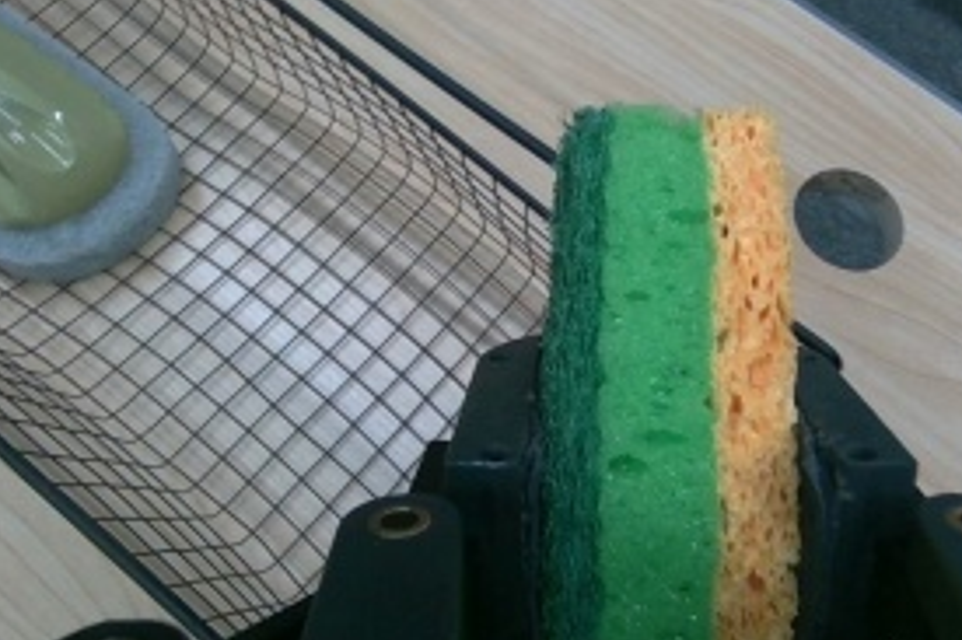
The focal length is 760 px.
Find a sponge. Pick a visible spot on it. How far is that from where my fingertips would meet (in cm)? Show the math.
Where the fingertips would meet: at (643, 393), depth ≈ 11.2 cm
Sponge: at (669, 344), depth ≈ 7.6 cm
Ahead = object depth - fingertip depth = 7.6 - 11.2 = -3.6 cm
Right of the fingertips ≈ 0.0 cm
Down from the fingertips ≈ -0.7 cm
Straight-line distance = √(ahead² + right² + down²) = √((-3.6)² + 0.0² + (-0.7)²) = 3.7 cm
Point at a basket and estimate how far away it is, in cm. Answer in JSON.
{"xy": [215, 389], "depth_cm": 27.5}
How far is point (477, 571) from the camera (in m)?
0.08
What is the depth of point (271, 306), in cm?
28.7
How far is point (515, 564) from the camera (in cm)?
7.6
